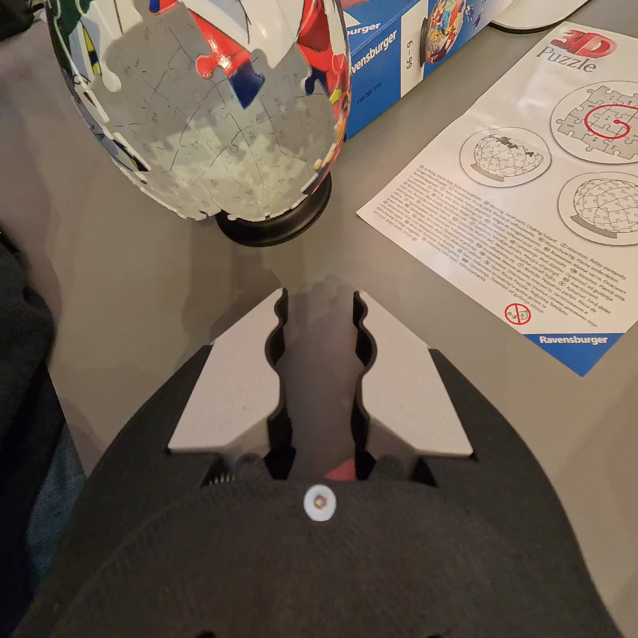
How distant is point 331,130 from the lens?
12.2cm

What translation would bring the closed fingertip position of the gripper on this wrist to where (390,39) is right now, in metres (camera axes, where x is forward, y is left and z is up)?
(0.011, -0.043, 0.156)

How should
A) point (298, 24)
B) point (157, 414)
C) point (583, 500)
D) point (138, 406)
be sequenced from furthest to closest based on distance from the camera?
point (138, 406)
point (583, 500)
point (298, 24)
point (157, 414)

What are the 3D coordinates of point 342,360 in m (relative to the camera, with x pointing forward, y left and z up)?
(0.151, -0.013, -0.023)

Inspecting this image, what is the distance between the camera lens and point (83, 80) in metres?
0.09

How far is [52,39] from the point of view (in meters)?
0.09

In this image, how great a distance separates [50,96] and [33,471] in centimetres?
42.0

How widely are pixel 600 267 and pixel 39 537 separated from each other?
13.71 inches

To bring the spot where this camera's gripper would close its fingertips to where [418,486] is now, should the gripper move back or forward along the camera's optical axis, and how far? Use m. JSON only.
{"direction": "back", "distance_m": 0.100}

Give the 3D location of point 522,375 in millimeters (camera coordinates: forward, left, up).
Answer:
(130, -99, -27)

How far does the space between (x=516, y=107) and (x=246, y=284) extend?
0.21 m

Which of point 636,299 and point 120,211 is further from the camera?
point 120,211

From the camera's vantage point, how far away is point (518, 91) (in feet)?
0.59

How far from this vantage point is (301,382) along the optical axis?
15.2 centimetres

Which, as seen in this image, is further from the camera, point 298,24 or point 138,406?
point 138,406

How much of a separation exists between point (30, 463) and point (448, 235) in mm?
290

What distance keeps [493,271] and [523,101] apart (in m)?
0.13

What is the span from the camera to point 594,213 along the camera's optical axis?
0.477 feet

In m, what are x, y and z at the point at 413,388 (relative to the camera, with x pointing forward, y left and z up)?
(0.078, -0.027, -0.020)

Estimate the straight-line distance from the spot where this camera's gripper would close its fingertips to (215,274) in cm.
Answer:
8.4

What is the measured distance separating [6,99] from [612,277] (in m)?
0.64

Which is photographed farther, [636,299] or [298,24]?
[636,299]

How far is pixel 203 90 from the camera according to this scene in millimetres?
89

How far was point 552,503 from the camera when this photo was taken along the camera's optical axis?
0.175 ft

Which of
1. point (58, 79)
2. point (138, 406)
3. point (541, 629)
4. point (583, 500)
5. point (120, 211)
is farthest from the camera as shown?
point (58, 79)

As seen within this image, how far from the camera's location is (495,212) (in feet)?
0.52

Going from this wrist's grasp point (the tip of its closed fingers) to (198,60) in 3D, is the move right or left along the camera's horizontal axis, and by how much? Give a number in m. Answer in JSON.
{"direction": "left", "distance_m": 0.039}
